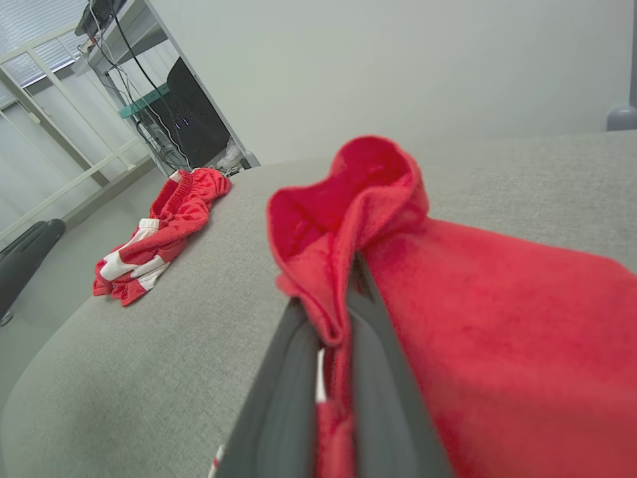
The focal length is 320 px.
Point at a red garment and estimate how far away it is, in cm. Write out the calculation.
Position in the image: (131, 267)
Opposite edges: (141, 220), (179, 252)
Size in the image = sqrt((179 - 141)^2 + (252 - 220)^2) = 50 px
Physical size ≈ 6.0 cm
Depth = focal length * physical size / size in the image = 320 * 6.0 / 50 = 38.4 cm
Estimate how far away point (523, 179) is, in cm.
25.1
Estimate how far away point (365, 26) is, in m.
0.58
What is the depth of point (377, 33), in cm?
58.2
